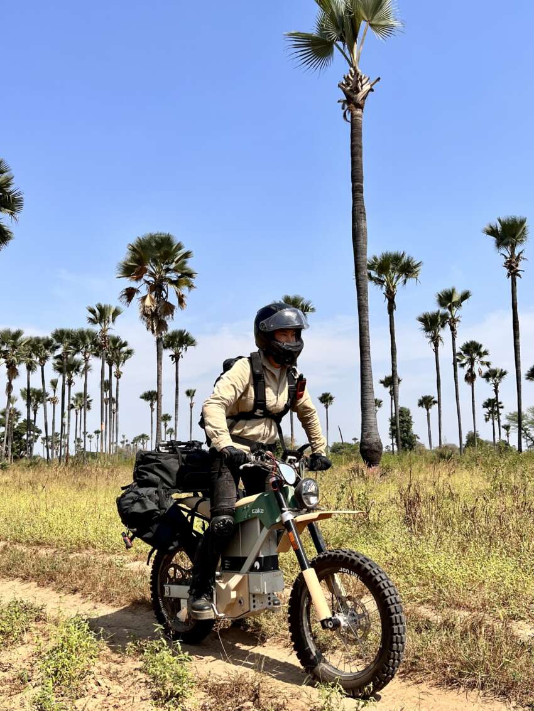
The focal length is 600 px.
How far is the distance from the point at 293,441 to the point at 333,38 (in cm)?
1052

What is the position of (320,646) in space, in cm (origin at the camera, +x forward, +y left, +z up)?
(401, -36, -195)

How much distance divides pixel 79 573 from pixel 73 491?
6.04 metres

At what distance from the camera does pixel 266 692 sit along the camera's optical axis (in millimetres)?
3646

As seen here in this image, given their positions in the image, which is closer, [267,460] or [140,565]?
[267,460]

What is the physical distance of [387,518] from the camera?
7.59 metres

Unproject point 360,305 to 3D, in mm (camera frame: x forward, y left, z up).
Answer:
(14914, -2325, 1253)

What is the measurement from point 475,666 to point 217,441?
2158 millimetres

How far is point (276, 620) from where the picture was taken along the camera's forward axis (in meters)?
4.94

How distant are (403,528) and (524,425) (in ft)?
85.2

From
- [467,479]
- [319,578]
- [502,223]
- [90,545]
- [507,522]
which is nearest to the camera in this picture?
[319,578]

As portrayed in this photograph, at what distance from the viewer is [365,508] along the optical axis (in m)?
7.78

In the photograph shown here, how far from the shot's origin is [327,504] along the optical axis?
878cm

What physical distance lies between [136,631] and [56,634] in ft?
2.62

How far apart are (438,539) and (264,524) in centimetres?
292

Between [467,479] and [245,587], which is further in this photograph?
[467,479]

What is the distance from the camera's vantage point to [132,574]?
6.57 metres

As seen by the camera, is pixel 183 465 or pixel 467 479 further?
pixel 467 479

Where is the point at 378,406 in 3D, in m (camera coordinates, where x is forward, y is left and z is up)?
(74.50, -13.88, -6.33)

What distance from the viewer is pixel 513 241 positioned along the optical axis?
1212 inches

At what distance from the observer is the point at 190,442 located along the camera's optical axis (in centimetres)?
505

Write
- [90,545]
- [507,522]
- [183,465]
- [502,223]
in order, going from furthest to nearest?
[502,223], [90,545], [507,522], [183,465]

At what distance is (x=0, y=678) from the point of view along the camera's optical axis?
3.97m
